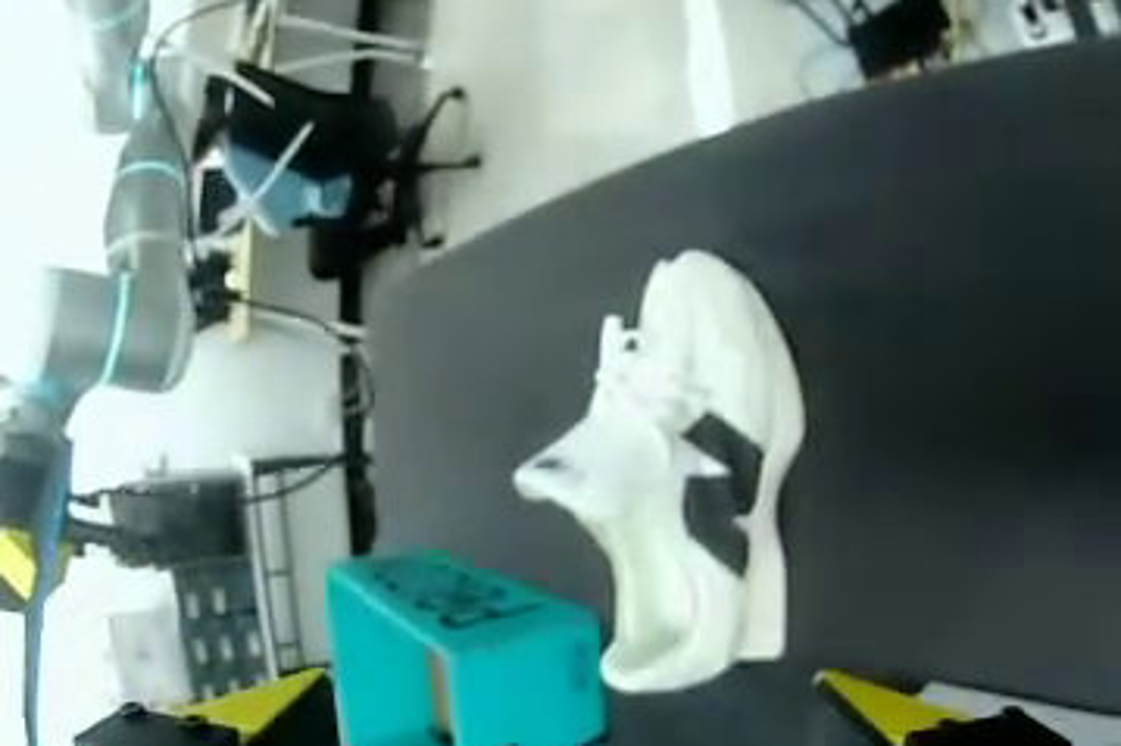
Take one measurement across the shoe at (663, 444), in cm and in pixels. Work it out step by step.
True size ≈ 25.3 cm
Endpoints: (605, 320), (763, 656)
Size in pixels = sqrt((763 - 605)^2 + (656 - 320)^2) = 371 px
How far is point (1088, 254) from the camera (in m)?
0.254
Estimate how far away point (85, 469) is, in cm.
246.8
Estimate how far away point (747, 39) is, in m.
1.267
